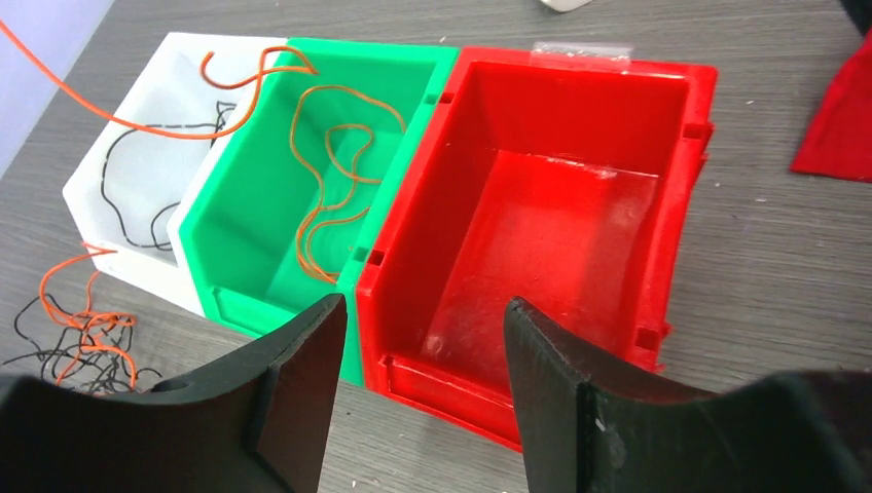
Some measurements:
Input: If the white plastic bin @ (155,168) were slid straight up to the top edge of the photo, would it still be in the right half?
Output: no
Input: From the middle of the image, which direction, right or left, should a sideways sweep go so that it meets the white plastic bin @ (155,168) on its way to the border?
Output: left
